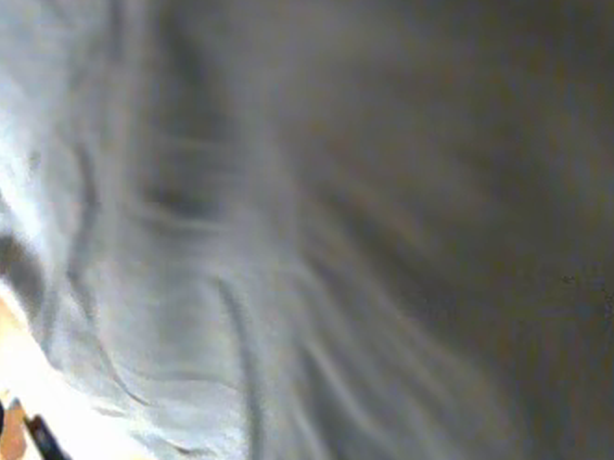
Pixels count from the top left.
1. Give me the in-plane correction for aiming the gripper at the garment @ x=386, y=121. Report lengths in inches.
right: 0.8; up: 1.3
2. How far should the end effector advance along its axis to be level with the garment in inches? Just the number.
1.5
